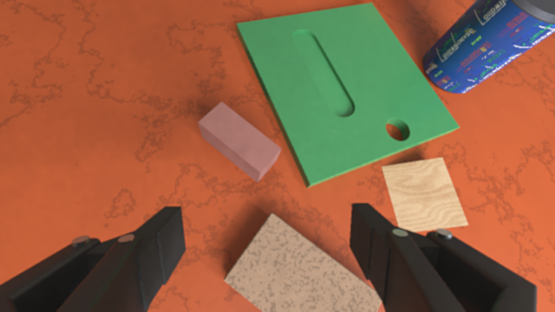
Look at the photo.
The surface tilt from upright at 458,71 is 0°.
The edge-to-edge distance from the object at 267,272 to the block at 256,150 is 32 millimeters.
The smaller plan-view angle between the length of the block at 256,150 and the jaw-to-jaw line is 39°.
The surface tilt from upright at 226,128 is 90°.
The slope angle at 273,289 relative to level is 0°.
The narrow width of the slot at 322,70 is 31 millimeters.
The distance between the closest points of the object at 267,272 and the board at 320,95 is 42 millimeters.
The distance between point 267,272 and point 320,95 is 178 millimeters.
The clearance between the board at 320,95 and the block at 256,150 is 17 millimeters.
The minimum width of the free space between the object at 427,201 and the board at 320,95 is 7 millimeters.
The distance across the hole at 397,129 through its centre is 28 millimeters.
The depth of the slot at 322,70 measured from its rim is 6 millimeters.
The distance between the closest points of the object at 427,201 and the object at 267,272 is 61 millimeters.
